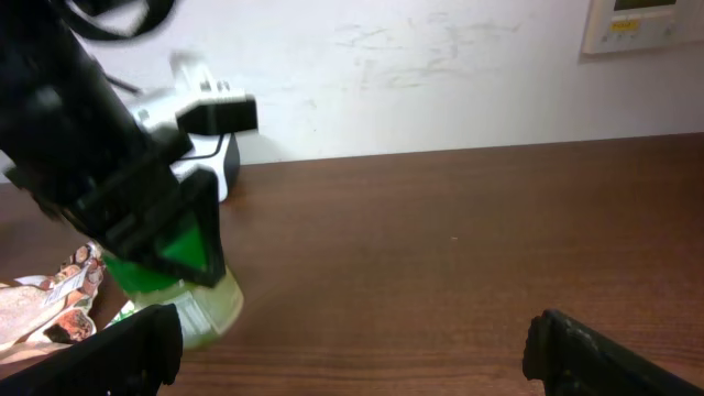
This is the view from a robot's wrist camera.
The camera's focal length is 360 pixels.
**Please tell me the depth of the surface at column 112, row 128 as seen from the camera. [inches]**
7 in or so.

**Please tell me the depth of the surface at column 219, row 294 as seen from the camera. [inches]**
10 in or so.

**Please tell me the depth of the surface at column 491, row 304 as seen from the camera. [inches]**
12 in or so.

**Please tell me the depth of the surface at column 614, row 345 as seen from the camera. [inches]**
3 in or so.

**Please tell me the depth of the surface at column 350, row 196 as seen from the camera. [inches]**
20 in or so.

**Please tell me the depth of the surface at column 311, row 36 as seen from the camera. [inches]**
21 in or so.

